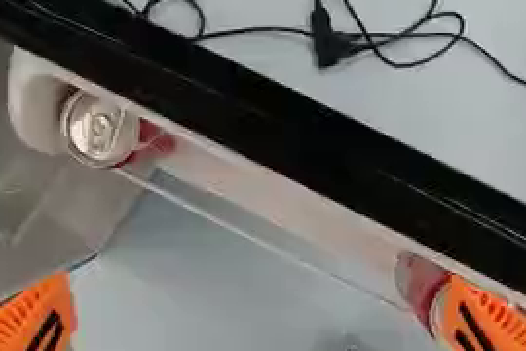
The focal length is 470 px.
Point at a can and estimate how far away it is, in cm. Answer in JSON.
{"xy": [100, 131], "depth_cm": 30.7}
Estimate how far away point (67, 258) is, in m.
0.926
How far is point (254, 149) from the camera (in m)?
0.231
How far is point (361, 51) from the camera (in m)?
0.999
